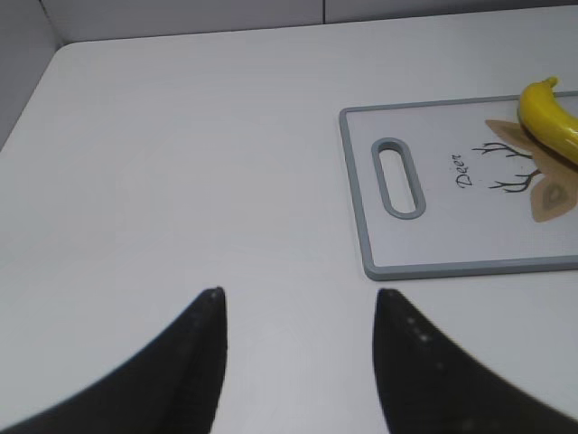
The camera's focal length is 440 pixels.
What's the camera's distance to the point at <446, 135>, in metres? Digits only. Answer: 0.482
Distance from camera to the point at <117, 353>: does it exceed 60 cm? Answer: No.
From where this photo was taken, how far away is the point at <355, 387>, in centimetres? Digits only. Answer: 32.7
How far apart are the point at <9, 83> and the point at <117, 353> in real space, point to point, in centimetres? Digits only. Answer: 38.0
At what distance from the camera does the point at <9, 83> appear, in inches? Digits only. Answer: 21.2
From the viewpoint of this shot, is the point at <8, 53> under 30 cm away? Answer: No.
